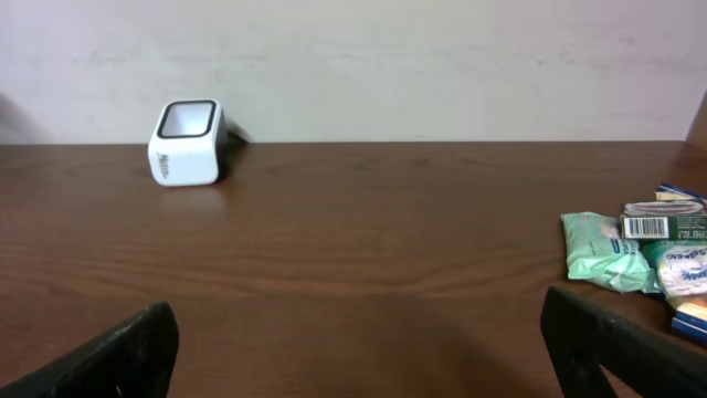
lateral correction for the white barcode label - 0.27 metres to the right
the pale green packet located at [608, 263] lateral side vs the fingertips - right
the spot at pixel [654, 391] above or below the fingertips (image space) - below
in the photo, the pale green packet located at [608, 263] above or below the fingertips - above
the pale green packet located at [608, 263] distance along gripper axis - 0.19 metres
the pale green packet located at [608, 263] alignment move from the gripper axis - 0.23 metres to the right / 0.11 metres down
